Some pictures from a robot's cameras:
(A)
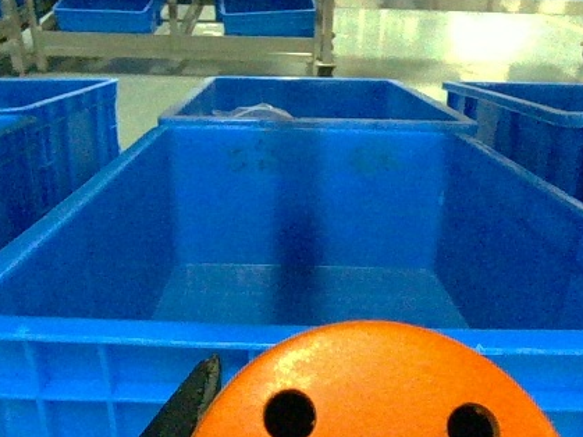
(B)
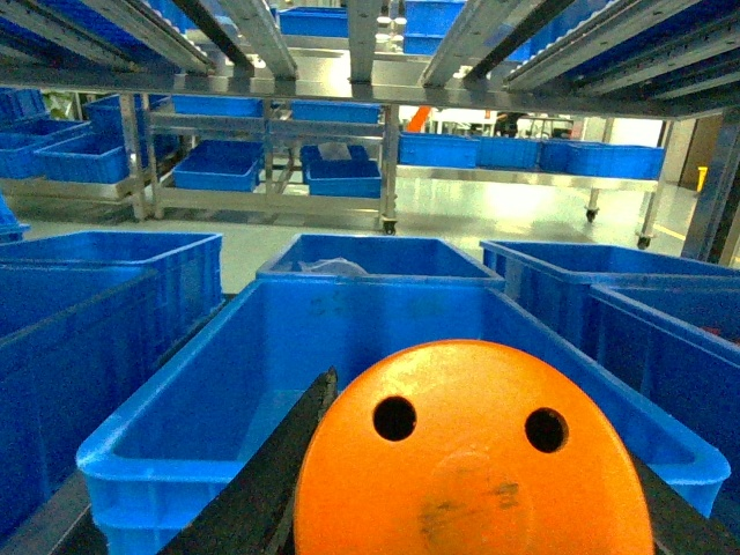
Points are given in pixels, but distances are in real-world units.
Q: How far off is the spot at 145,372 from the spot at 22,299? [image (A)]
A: 0.091 metres.
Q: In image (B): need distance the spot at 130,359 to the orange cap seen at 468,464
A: 0.615 metres.
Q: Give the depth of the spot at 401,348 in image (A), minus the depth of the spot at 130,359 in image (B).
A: -0.512 metres.
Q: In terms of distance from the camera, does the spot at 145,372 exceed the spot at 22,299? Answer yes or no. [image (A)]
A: No.
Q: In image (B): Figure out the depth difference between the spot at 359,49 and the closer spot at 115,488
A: 0.449 metres.
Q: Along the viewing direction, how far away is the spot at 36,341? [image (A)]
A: 0.191 metres.
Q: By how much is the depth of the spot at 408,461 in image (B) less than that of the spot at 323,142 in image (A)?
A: 0.536 metres.
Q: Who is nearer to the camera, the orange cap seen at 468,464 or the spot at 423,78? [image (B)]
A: The orange cap seen at 468,464.
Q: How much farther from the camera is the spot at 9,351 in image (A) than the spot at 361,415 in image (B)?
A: 0.132 metres.
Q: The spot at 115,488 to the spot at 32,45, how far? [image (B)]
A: 0.944 metres.
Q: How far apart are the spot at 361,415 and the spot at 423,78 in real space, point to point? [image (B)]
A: 0.903 metres.
